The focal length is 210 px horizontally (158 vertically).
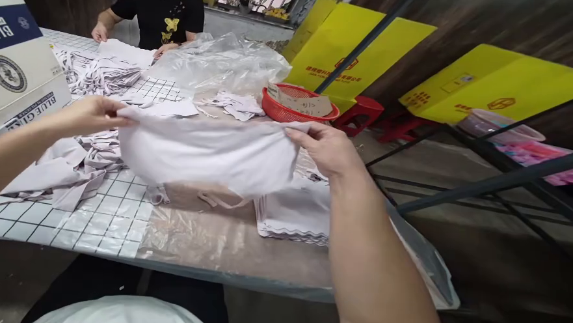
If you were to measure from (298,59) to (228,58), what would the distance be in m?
0.953

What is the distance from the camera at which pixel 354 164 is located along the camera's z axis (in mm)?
331

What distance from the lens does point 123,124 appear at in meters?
0.225

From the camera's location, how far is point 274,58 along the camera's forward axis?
0.888 metres

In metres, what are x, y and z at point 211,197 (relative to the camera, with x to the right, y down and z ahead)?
(-0.161, 0.112, 0.461)

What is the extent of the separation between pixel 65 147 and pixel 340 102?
217.2cm

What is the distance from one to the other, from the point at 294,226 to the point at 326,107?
708mm

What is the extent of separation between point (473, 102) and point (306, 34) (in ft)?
4.918

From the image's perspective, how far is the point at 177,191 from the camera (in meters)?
0.428

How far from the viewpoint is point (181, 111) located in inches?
23.81

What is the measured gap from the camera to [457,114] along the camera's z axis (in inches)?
94.47

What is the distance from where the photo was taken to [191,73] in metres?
0.800

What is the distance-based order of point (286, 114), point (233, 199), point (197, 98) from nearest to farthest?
point (233, 199), point (197, 98), point (286, 114)

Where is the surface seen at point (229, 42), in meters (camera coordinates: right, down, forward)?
(-0.238, -0.755, 0.910)

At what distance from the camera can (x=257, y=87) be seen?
0.904m

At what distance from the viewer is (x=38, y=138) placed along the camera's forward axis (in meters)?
0.142

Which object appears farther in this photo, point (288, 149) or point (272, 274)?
point (272, 274)

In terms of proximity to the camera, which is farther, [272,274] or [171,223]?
[272,274]

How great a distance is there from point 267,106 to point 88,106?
2.340 feet

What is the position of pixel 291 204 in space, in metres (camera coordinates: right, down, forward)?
(0.004, 0.123, 0.514)

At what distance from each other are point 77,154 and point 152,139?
0.672 feet

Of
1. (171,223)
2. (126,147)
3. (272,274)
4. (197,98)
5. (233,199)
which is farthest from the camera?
(197,98)

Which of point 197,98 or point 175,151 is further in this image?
point 197,98
